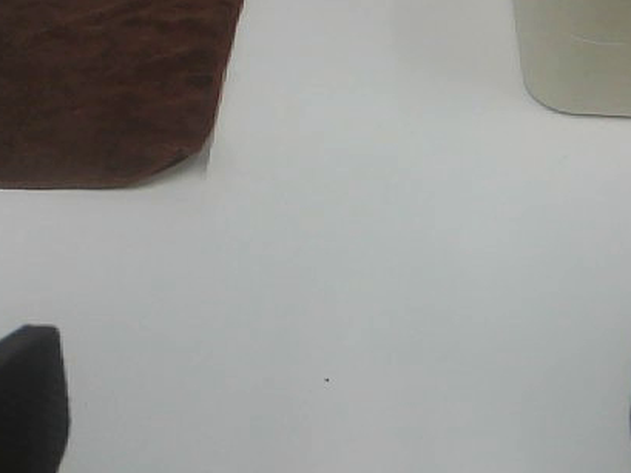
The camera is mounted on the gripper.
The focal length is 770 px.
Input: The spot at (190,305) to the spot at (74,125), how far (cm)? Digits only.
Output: 14.9
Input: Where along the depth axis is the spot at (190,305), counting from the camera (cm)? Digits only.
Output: 40.9
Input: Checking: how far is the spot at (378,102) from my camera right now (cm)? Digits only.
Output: 49.2
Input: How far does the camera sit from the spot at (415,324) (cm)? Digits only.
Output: 40.2
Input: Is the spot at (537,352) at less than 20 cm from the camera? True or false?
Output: false
